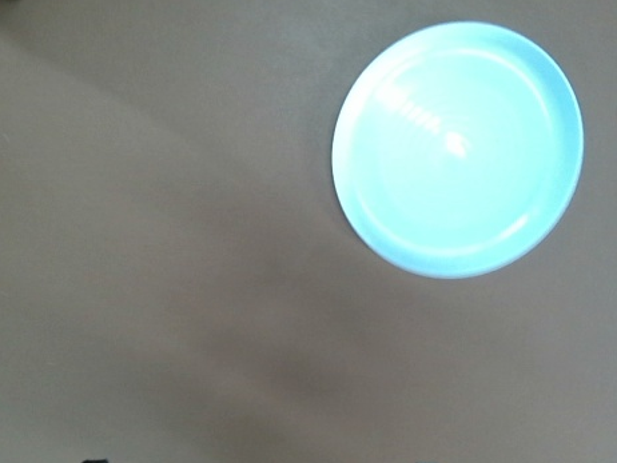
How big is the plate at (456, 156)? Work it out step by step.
Actual size: about 18.9 cm
Opposite edges: (457, 23), (457, 276)
Apparent size = 276 - 23 = 253 px
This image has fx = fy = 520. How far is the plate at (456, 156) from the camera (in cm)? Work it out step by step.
Distance from the camera = focal length * actual size / apparent size = 520 * 18.9 / 253 = 38.8 cm
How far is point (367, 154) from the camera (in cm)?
40.6
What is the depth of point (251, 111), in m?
0.410
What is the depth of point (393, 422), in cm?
47.2
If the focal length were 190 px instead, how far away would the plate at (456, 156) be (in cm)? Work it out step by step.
Distance from the camera = focal length * actual size / apparent size = 190 * 18.9 / 253 = 14.2 cm
